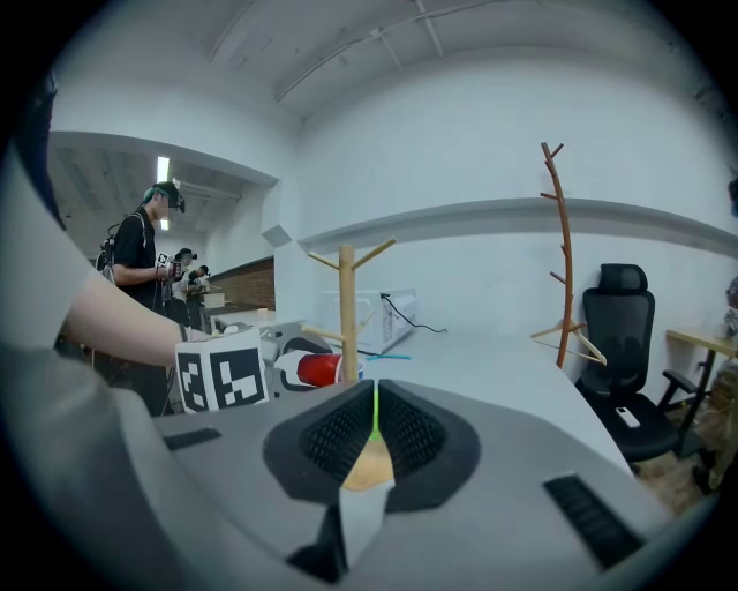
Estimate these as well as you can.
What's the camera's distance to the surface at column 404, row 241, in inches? 46.8
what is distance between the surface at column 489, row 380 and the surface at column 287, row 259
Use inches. 71.1
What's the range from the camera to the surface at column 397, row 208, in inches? 41.9
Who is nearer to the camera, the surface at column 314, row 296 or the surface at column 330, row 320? surface at column 330, row 320
